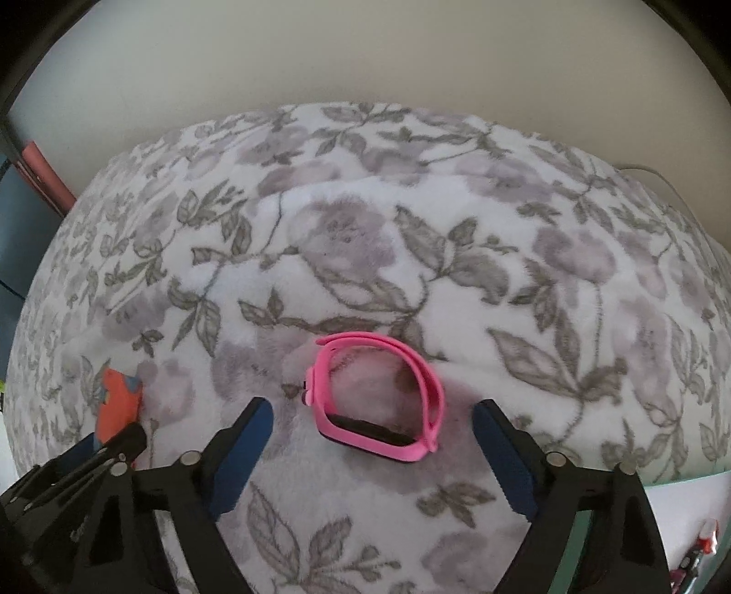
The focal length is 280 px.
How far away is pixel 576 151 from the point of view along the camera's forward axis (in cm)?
19.0

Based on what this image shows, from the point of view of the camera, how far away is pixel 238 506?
114mm

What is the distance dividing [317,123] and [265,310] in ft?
0.68

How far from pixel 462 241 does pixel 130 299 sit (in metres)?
0.24

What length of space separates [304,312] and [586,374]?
0.528 ft

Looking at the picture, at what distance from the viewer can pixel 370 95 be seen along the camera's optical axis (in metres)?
0.24

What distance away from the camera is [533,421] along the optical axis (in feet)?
0.35

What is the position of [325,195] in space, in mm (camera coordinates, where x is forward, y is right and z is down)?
(178, -31, -87)

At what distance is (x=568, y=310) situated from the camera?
5.26 inches

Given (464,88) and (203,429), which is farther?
(464,88)

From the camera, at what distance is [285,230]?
0.17 m

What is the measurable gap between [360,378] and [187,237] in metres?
0.18

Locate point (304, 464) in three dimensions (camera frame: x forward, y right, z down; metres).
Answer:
(0.122, -0.032, 0.069)

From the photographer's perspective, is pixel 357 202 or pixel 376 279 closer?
pixel 376 279

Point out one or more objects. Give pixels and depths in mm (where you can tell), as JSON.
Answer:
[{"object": "plain pale wall", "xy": [366, 55]}, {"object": "fluffy white blanket", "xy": [366, 229], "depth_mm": 165}, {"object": "pink wristband", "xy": [379, 395], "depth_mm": 124}]

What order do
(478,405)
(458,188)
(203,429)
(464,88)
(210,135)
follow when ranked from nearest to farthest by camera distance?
(478,405) → (203,429) → (458,188) → (464,88) → (210,135)

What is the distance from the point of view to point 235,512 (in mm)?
113

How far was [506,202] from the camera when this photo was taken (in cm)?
16.7
